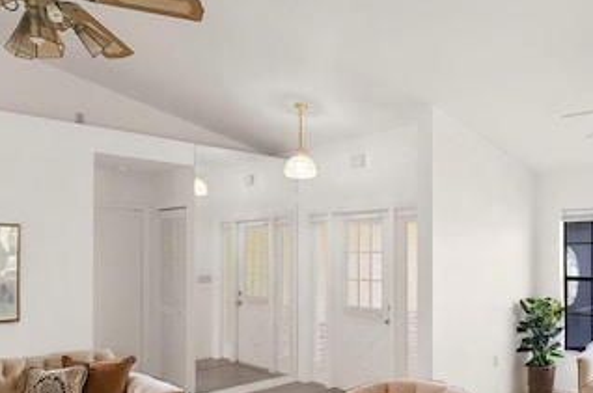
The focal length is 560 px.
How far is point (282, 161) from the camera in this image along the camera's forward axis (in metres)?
7.15

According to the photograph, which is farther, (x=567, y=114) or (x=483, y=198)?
(x=483, y=198)

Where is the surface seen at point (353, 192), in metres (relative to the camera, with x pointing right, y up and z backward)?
(0.67, 0.03, -6.29)

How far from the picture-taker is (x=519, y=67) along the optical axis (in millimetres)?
3955

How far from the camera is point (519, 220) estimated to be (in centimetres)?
583

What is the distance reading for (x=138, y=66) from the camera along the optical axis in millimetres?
5474

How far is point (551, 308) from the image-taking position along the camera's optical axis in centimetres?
549

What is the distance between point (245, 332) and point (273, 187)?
2.05 meters

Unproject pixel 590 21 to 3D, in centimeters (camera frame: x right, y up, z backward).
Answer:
(175, 104, -323)

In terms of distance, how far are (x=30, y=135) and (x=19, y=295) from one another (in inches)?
50.5

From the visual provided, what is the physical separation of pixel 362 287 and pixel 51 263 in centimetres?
305

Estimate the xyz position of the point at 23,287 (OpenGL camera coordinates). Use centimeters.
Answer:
(-213, -75, -471)

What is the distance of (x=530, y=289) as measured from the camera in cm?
591

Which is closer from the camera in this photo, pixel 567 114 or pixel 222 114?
pixel 567 114

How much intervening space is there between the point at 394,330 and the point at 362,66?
2758 mm

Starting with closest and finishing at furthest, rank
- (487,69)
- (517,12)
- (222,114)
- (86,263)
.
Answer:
(517,12), (487,69), (86,263), (222,114)

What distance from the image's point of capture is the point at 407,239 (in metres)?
5.73

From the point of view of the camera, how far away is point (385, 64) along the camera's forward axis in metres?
4.37

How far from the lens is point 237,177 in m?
7.81

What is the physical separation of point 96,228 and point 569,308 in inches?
211

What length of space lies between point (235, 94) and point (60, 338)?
8.76 feet

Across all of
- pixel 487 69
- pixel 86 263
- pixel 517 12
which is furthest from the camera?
pixel 86 263

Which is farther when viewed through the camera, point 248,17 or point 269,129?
point 269,129
